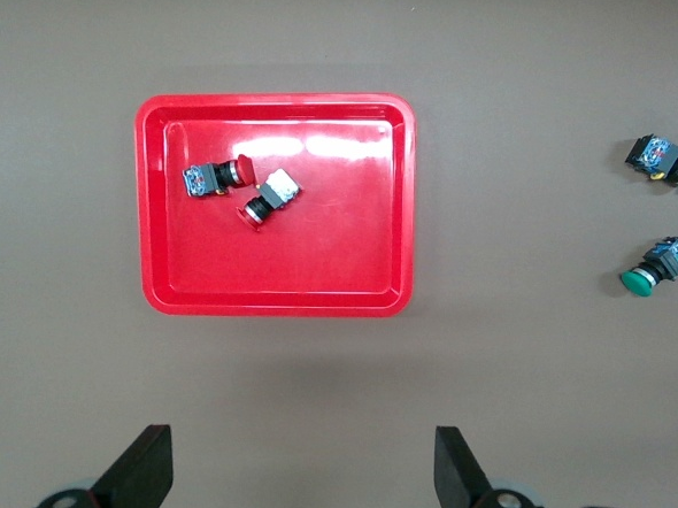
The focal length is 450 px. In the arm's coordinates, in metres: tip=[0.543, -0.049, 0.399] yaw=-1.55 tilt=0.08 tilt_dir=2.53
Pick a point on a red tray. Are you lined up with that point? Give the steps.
Red tray: at (333, 253)
Spot straight below the gripper: (340, 267)
Gap right in the picture ~ -0.008 m
Gap up in the picture ~ 0.018 m
Picture right, in the arm's axes = (cos(yaw), sin(yaw)) = (cos(-1.55), sin(-1.55)) = (0.021, -1.000)
Picture up, in the arm's axes = (-sin(yaw), cos(yaw)) = (1.000, 0.021)
Move = gap right * picture right + gap up * picture up = -0.008 * (0.021, -1.000) + 0.018 * (1.000, 0.021) = (0.018, 0.008) m
Target = tip + move = (0.543, -0.049) + (0.018, 0.008) = (0.561, -0.041) m
Distance to move = sqrt(0.018**2 + 0.008**2) = 0.01970 m
Lined up (within 0.02 m)? 0.01970 < 0.02, so yes
